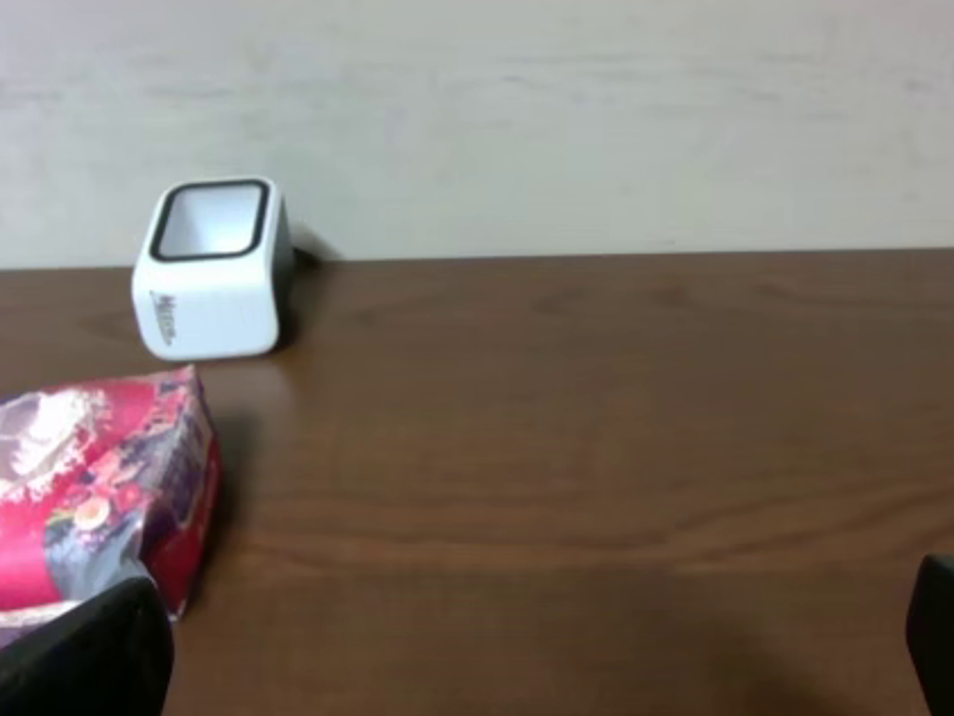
From the jaws, how far left or right is the white barcode scanner, in millimetres? Count left as positive. 198
What forward distance along the gripper's pointing direction separates the fingertips from the white barcode scanner, in millimetres? 381
